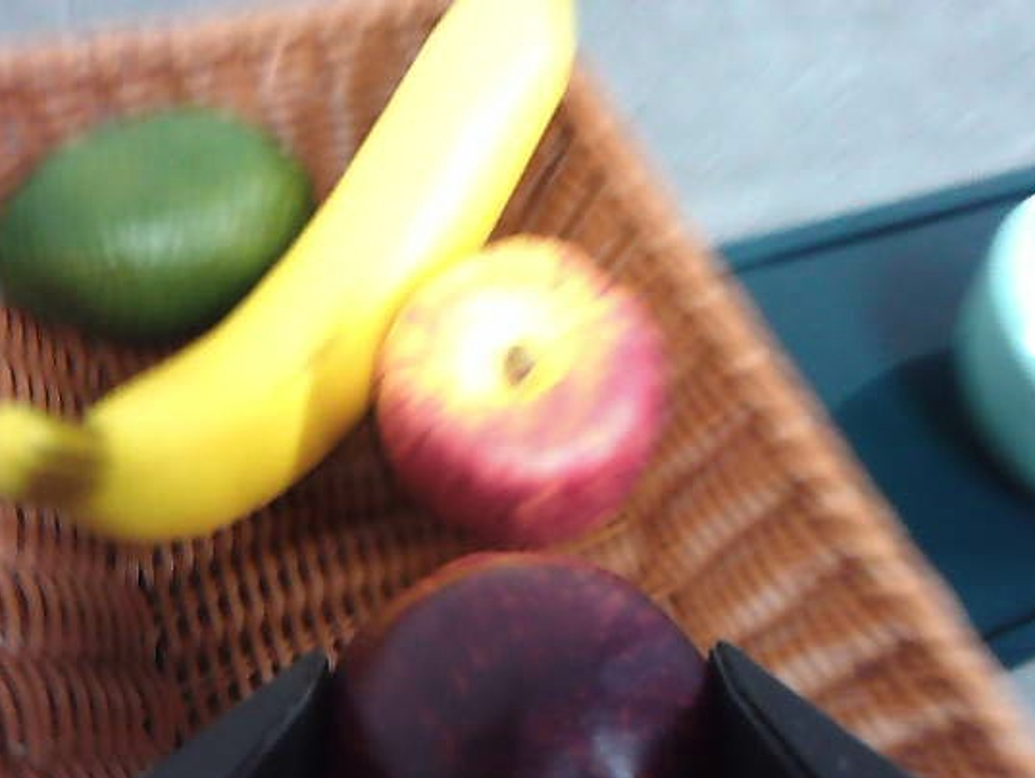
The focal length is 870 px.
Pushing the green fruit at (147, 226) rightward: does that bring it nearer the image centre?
yes
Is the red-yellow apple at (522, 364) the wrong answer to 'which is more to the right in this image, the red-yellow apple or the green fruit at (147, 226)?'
no
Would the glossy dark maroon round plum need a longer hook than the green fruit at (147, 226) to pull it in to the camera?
no
